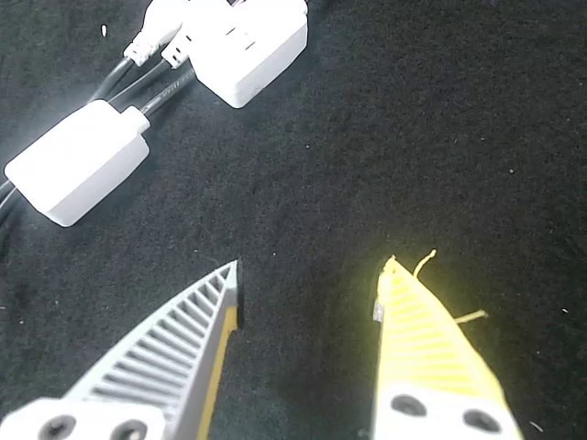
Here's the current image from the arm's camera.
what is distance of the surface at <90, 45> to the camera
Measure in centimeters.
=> about 21.6 cm
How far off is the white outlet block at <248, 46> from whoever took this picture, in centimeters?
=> about 17.4 cm
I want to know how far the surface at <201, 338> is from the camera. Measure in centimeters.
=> about 9.6 cm
